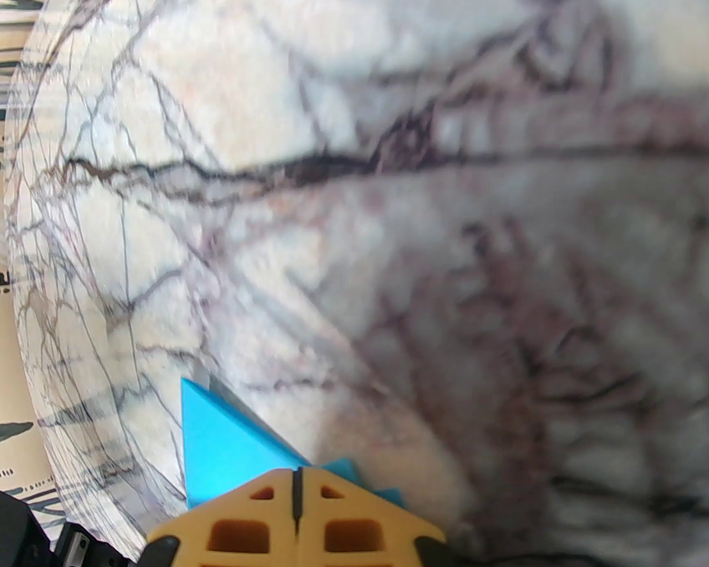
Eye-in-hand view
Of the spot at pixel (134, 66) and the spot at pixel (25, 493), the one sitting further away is the spot at pixel (25, 493).
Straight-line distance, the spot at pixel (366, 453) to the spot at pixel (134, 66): 150 mm.
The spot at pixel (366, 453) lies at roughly 85 mm from the camera.
